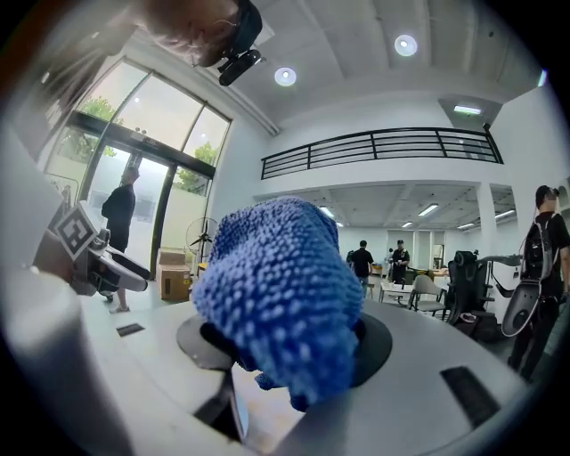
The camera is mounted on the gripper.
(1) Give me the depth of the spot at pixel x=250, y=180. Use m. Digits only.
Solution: 3.67
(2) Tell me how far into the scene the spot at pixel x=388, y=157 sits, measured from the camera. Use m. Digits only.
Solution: 2.17
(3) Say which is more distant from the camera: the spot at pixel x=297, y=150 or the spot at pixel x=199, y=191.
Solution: spot at pixel x=297, y=150
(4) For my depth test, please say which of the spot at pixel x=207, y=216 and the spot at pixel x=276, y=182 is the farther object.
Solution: spot at pixel x=276, y=182
